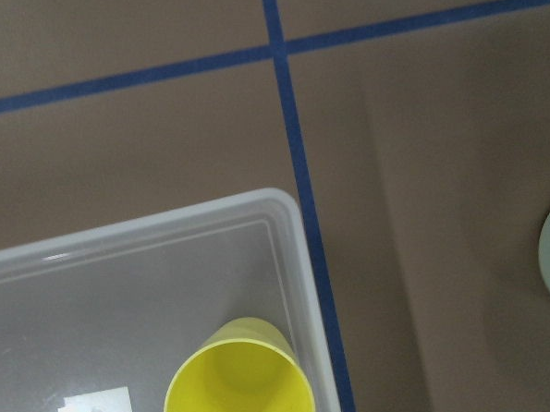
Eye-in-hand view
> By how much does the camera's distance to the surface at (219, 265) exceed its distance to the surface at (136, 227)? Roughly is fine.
Around 4 inches.
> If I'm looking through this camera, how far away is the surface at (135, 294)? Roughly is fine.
Around 12 inches.
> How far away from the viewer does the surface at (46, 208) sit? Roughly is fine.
Around 12 inches.
